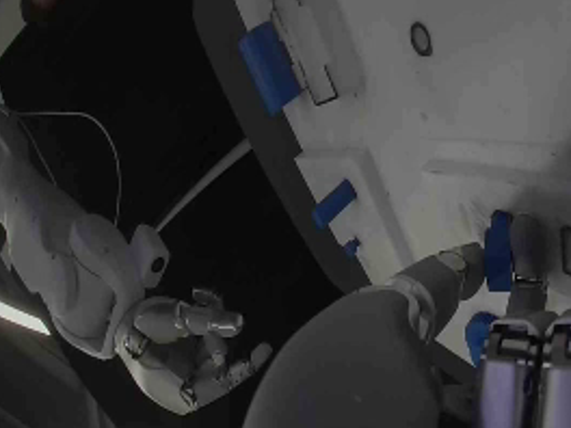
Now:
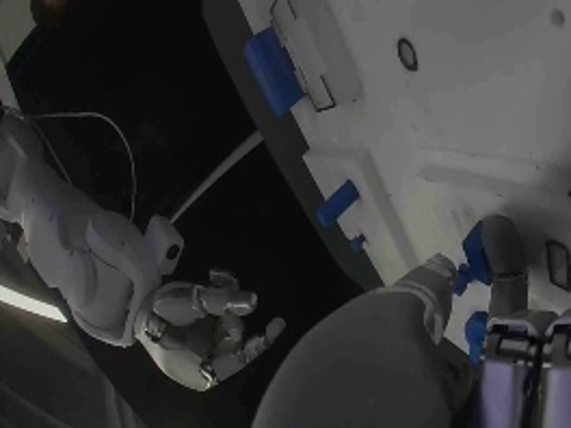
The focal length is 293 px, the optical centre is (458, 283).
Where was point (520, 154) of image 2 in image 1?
[537, 138]
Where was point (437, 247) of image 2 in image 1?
[439, 244]
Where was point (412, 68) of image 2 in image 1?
[425, 53]
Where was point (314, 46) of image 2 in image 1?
[319, 35]
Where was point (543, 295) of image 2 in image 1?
[556, 286]
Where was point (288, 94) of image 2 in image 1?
[284, 90]
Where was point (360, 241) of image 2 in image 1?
[353, 245]
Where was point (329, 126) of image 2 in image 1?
[327, 124]
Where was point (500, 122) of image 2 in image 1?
[519, 105]
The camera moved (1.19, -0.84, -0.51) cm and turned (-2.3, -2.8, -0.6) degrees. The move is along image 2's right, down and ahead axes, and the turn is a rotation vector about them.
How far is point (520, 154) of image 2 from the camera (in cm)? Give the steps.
Same point in image 1: (537, 138)
Lens distortion: too large to triangulate
Depth ≈ 10.2 cm
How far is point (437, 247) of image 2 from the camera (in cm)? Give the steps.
Same point in image 1: (439, 244)
Lens distortion: too large to triangulate
Depth ≈ 21.8 cm
